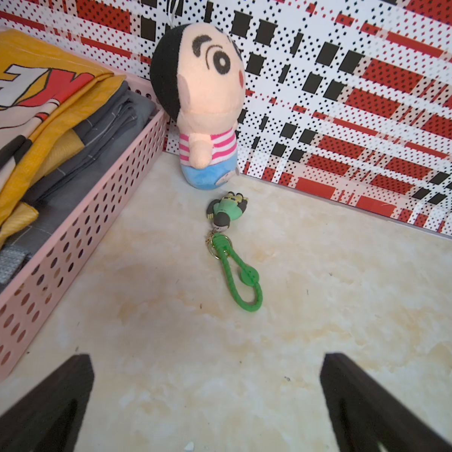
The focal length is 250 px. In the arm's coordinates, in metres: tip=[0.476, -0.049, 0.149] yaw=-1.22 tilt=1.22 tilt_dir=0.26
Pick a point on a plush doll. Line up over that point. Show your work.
Plush doll: at (196, 68)
Where the gripper would land: (165, 420)
Offset right in the picture ~ -0.013 m, after correcting for the viewing angle (in raw pixels, the point is right of the landing spot)
Offset up in the picture ~ 0.238 m
Picture right, in the arm's axes = (cos(yaw), sin(yaw)) = (cos(-1.22), sin(-1.22)) = (0.344, -0.939)
Picture up, in the arm's axes = (-sin(yaw), cos(yaw)) = (0.939, 0.344)
Move = offset right * picture right + offset up * picture up = -0.013 * (0.344, -0.939) + 0.238 * (0.939, 0.344) = (0.219, 0.094) m
New position = tip + move = (0.476, -0.049) + (0.219, 0.094) = (0.695, 0.045) m
Length of the move = sqrt(0.219**2 + 0.094**2) = 0.238 m
Lined up before the move (within 0.02 m)? 0.238 >= 0.02, so no
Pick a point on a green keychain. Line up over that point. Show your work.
Green keychain: at (226, 209)
Where the gripper would land: (165, 420)
Offset right in the picture ~ 0.053 m
Offset up in the picture ~ 0.200 m
Picture right, in the arm's axes = (cos(yaw), sin(yaw)) = (cos(-1.22), sin(-1.22)) = (0.344, -0.939)
Picture up, in the arm's axes = (-sin(yaw), cos(yaw)) = (0.939, 0.344)
Move = offset right * picture right + offset up * picture up = 0.053 * (0.344, -0.939) + 0.200 * (0.939, 0.344) = (0.206, 0.019) m
New position = tip + move = (0.476, -0.049) + (0.206, 0.019) = (0.682, -0.030) m
Length of the move = sqrt(0.206**2 + 0.019**2) = 0.207 m
Lined up before the move (within 0.02 m)? 0.207 >= 0.02, so no
